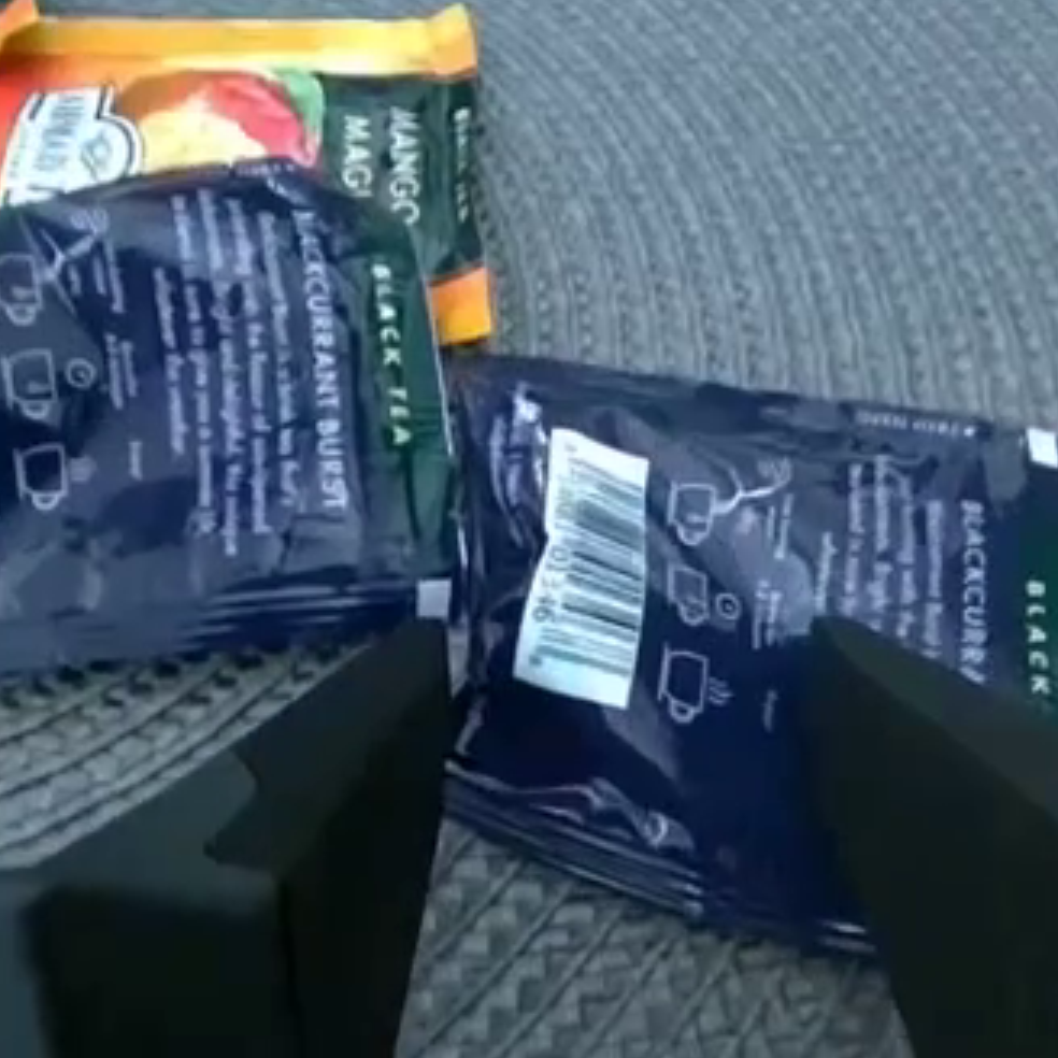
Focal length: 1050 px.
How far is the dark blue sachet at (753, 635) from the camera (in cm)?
11.9
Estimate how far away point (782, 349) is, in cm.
13.7
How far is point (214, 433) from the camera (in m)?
0.12
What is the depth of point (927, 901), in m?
0.08
